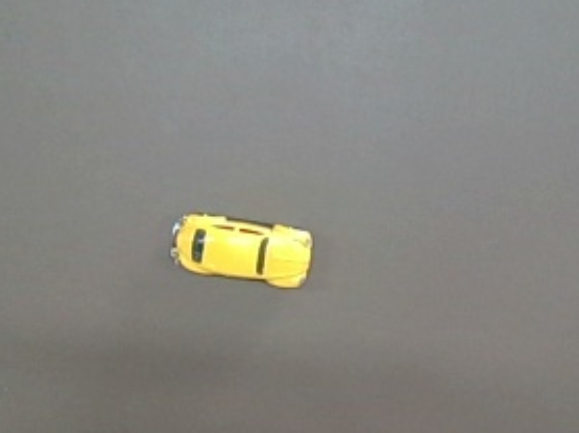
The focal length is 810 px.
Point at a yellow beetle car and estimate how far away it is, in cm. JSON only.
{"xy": [209, 244], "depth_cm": 61.7}
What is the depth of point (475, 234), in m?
0.649
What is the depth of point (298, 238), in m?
0.629
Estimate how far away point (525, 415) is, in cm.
67.0
